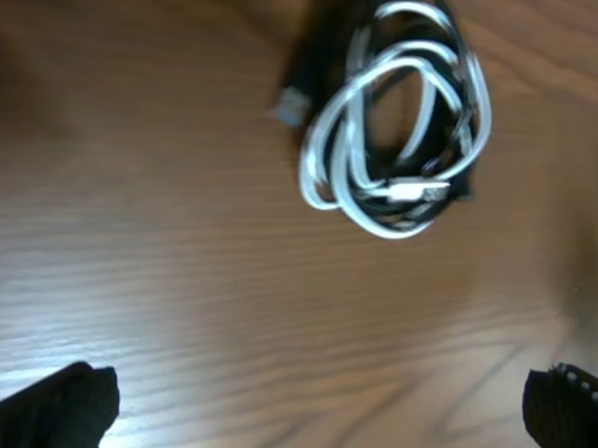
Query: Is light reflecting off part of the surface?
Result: Yes, there is a pale shine on the left side of the surface.
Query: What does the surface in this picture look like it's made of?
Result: Brown wood, or wood-look laminate
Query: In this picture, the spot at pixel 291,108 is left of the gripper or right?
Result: left
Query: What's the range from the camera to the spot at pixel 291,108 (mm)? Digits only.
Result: 196
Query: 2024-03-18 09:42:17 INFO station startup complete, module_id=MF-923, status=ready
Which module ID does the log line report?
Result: The log line reports module ID MF-923.
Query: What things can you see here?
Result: I can see a coiled bundle of white and black cables on a brown wood-grain surface, with two black gripper fingertips at the bottom corners.
